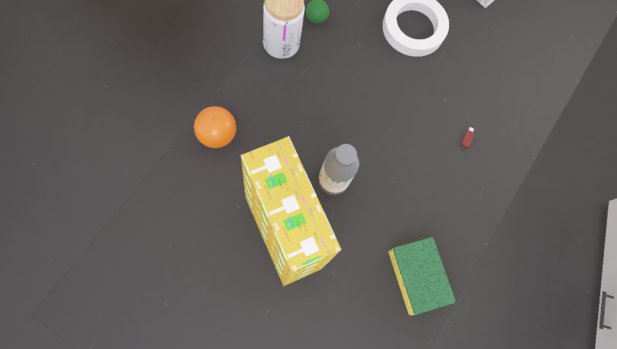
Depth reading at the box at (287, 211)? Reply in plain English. 61.5 cm.
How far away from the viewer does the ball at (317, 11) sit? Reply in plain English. About 90.1 cm.
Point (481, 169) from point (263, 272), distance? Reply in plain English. It's about 40.5 cm.
